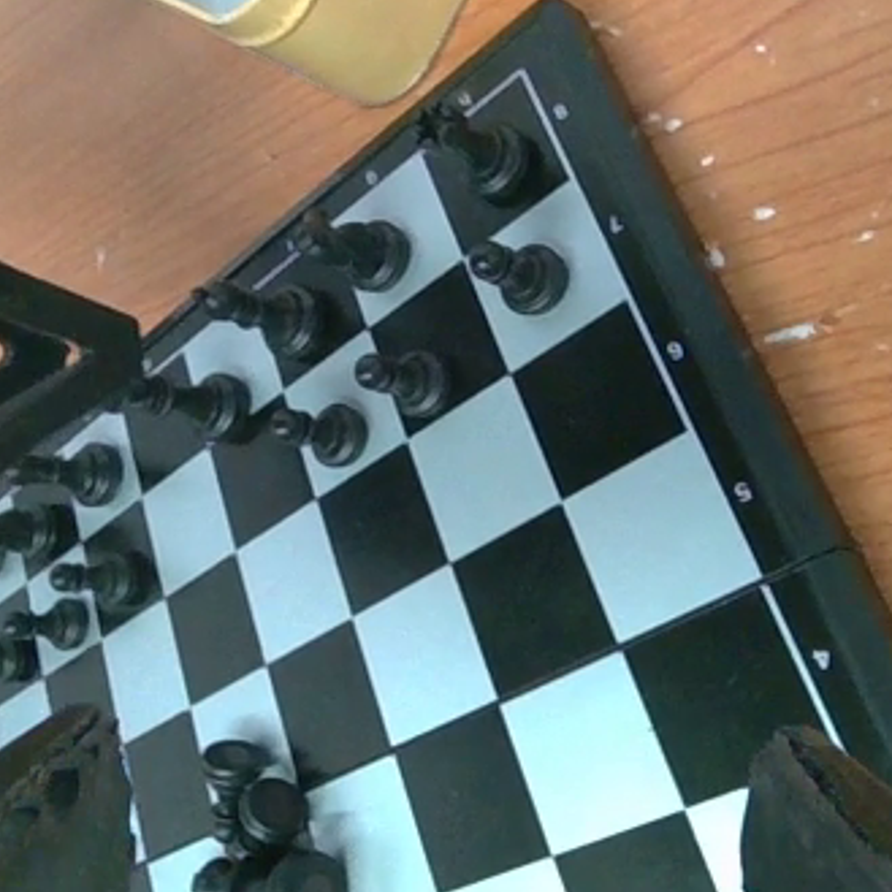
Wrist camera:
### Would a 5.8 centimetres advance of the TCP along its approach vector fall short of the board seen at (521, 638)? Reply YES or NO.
YES

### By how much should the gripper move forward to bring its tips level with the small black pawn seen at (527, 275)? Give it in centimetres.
14.4 centimetres

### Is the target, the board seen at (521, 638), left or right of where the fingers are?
Right

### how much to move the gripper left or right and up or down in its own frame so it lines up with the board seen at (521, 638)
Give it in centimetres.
Right by 1.6 centimetres / down by 7.5 centimetres

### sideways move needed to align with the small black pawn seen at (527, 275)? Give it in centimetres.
Right by 1.7 centimetres

